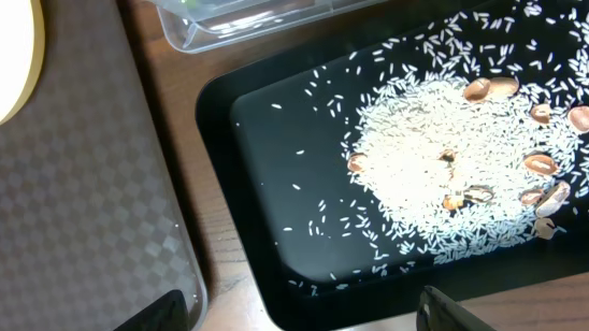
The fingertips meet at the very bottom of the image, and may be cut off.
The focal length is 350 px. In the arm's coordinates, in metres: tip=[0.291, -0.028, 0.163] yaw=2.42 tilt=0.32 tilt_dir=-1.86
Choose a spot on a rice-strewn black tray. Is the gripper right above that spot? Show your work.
Rice-strewn black tray: pixel (328, 291)
Where the gripper would land: (328, 206)
Gap right in the image ≈ 0.000 m
Gap up in the image ≈ -0.070 m
Image right, in the arm's axes = (cos(yaw), sin(yaw)) = (cos(2.42), sin(2.42)) = (-0.751, 0.661)
Image up, in the arm's axes = (-sin(yaw), cos(yaw)) = (-0.661, -0.751)
Move = gap right × image right + gap up × image up = 0.000 × (-0.751, 0.661) + (-0.070) × (-0.661, -0.751) = (0.046, 0.053) m
Target = tip + move = (0.291, -0.028) + (0.046, 0.053) = (0.337, 0.025) m
Distance to move = √(0.046² + 0.053²) = 0.070 m
Lined up (within 0.02 m)? 0.070 ≥ 0.02, so no
